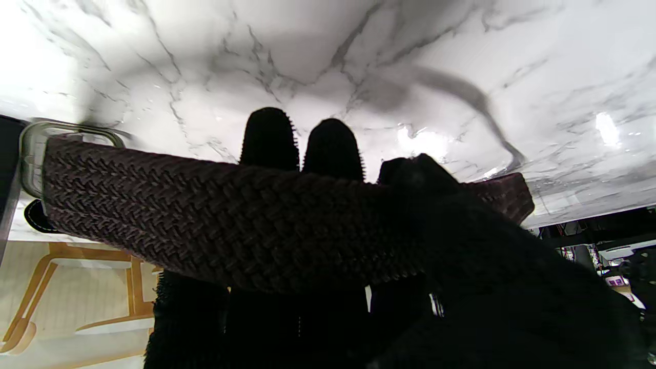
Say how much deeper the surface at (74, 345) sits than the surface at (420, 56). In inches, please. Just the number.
13.1

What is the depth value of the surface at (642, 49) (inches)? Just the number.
5.2

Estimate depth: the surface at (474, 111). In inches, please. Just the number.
6.7

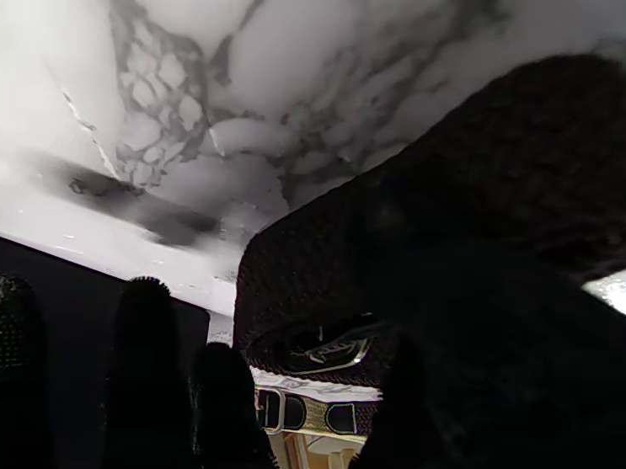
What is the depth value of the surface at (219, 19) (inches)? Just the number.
3.2

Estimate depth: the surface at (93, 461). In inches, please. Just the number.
6.3

